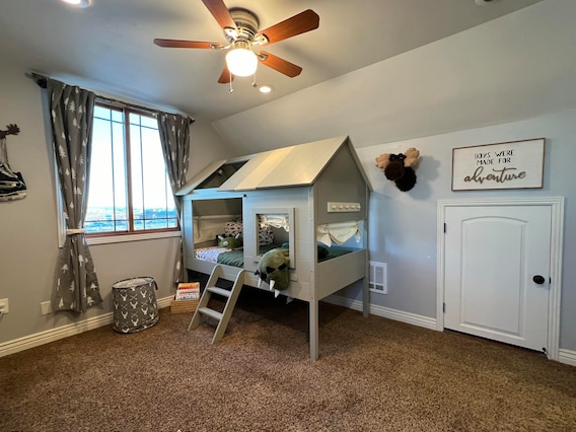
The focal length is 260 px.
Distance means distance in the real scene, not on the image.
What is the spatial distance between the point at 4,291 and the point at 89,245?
705 millimetres

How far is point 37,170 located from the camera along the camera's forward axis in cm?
246

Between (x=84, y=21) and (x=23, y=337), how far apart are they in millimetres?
2745

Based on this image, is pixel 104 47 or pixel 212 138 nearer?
pixel 104 47

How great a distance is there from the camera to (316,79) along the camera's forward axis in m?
2.59

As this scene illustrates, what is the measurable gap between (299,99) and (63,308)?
10.8ft

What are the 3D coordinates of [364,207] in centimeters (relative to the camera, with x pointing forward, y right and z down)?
(298, 89, -10)

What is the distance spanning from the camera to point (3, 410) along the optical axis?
5.49ft

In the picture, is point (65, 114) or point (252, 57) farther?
point (65, 114)

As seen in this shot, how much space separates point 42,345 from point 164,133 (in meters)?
2.56

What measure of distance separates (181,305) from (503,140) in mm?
3816

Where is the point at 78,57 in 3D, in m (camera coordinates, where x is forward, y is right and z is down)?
(2.20, -1.78, -1.35)

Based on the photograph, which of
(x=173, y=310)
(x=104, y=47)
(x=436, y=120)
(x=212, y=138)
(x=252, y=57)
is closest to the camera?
(x=252, y=57)

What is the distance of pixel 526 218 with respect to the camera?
2206 millimetres

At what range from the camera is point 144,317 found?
2.75 metres

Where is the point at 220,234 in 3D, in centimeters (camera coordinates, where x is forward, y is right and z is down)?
(395, -103, 29)

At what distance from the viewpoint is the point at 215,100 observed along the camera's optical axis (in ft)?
10.2

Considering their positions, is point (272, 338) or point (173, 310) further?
point (173, 310)

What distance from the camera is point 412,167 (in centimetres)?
275

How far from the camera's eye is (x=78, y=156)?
262 centimetres

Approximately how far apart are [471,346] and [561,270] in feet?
3.21

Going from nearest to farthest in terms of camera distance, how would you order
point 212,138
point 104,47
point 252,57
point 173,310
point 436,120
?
1. point 252,57
2. point 104,47
3. point 436,120
4. point 173,310
5. point 212,138

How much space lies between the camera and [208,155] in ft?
12.9
